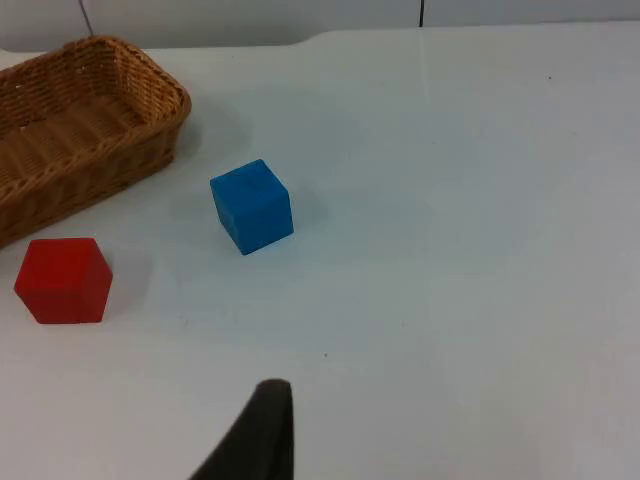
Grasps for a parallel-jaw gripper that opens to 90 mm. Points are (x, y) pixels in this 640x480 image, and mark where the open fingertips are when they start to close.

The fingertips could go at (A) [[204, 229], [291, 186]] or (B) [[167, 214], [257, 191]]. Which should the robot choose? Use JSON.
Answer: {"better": "A", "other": "finger_hits_object"}

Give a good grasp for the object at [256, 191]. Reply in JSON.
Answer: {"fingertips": [[214, 229], [290, 196]]}

